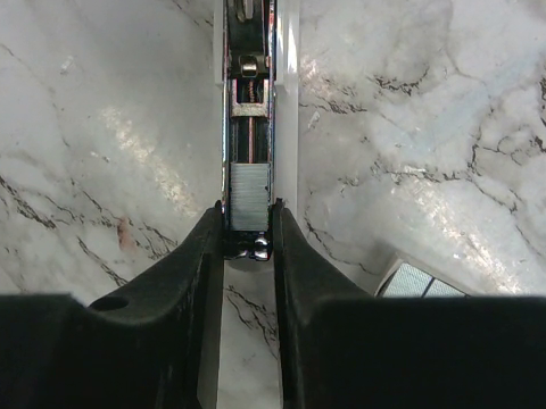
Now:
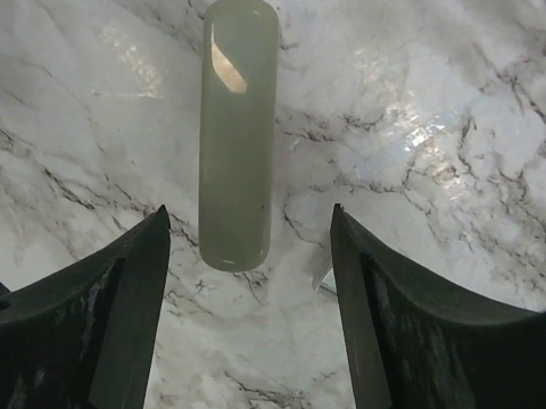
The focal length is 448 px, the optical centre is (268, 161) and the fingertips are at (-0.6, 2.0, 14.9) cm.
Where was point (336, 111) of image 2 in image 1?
[363, 71]
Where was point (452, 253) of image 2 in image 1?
out of view
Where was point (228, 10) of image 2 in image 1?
out of view
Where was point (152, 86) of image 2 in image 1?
[130, 57]
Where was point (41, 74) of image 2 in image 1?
[1, 54]
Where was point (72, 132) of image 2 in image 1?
[32, 123]
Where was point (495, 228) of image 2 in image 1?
out of view
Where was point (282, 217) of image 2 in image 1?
[305, 226]
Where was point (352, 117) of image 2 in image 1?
[385, 77]
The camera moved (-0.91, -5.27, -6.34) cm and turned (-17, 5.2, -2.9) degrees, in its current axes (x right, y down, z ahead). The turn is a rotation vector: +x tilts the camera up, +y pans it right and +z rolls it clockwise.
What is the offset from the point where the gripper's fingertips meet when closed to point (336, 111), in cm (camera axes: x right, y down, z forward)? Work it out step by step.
In image 1: (363, 71)
Lens distortion: small
Without the rotation = (363, 71) rotated by (17, -5.2, 2.9) degrees = (337, -73)
Parallax in y = -73 - 111 = -184 px
Pixels from centre = -73 - 161 = -234 px
Depth = (focal length * move down - pixels from centre * move ahead) / parallax = (448 * (-5.27) - (-234) * (-6.34)) / (-184) = (-2360.96 - 1483.56) / (-184) = -3844.52 / (-184) = 20.9 cm
Right of the camera = (x - centre x) * depth / focal length = (336 - 268) * 20.9 / 448 = 3.2 cm
Down from the camera = (y - centre y) * depth / focal length = (111 - 161) * 20.9 / 448 = -2.3 cm
From the fingertips = (right, down, depth) - fingertips = (3.2, -2.3, 20.9) - (-0.6, 2.0, 14.9) = (3.8, -4.3, 6.0) cm
Would closing now pinch that exact spot? no
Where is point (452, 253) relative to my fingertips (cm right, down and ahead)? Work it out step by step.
In image 1: out of view, so can't triangulate
Estimated depth: about 23.3 cm
Right of the camera = (x - centre x) * depth / focal length = (452 - 268) * 23.3 / 448 = 9.6 cm
Down from the camera = (y - centre y) * depth / focal length = (253 - 161) * 23.3 / 448 = 4.8 cm
From the fingertips = (right, down, depth) - fingertips = (9.6, 4.8, 23.3) - (-0.6, 2.0, 14.9) = (10.2, 2.8, 8.4) cm
Would closing now pinch that exact spot? no
